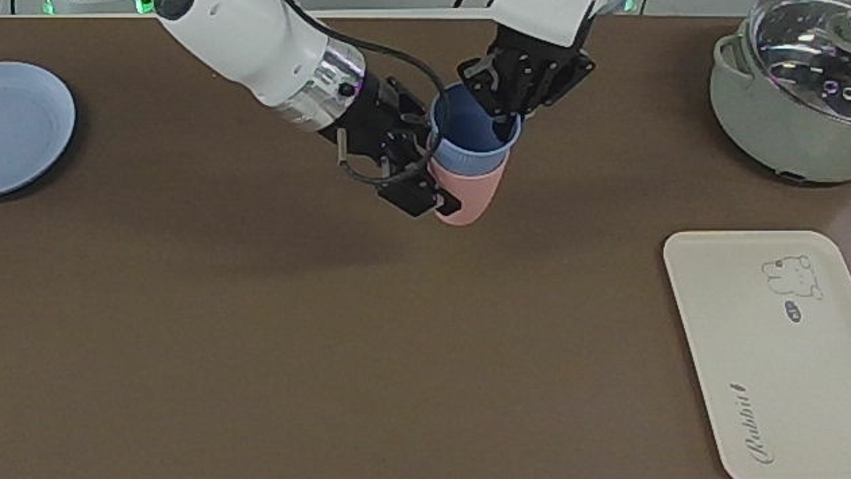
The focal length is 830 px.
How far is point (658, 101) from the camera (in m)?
1.153
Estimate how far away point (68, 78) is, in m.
1.157
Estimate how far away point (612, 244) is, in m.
1.022
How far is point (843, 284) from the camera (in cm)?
99.1
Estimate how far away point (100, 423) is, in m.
0.882
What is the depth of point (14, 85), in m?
1.141
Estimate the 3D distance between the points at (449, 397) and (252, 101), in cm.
48.7
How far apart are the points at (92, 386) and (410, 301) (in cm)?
36.9
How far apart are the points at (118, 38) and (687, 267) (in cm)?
83.5
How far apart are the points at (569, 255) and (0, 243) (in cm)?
69.6
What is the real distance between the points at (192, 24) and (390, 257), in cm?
46.0
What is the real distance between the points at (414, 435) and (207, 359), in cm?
24.4
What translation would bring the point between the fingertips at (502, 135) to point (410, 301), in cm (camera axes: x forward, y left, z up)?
17.5, 7.5, -18.6
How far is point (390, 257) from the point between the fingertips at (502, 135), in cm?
27.1
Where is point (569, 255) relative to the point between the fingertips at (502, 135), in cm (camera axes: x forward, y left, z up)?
21.9, -12.4, -13.6
